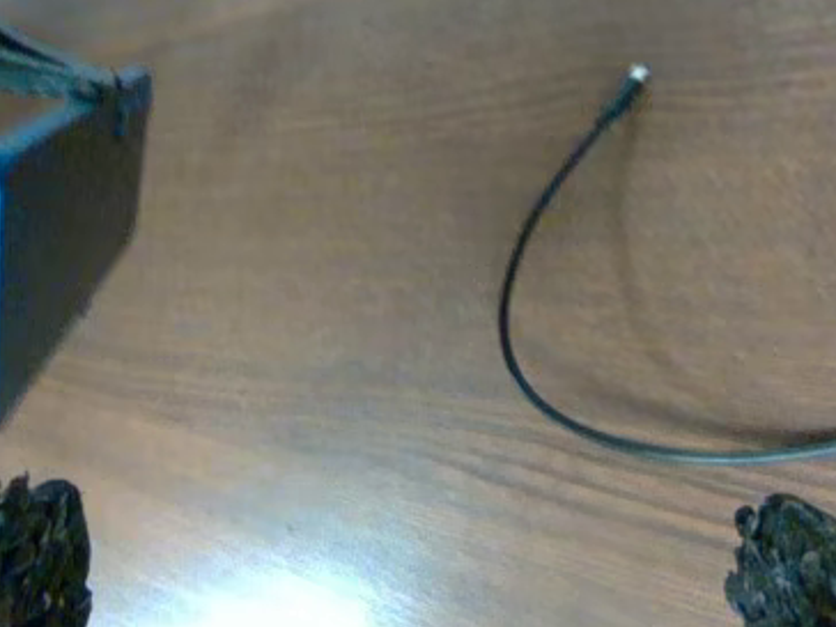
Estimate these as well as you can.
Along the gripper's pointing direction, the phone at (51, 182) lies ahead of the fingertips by 118mm.
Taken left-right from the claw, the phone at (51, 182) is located 102mm left.
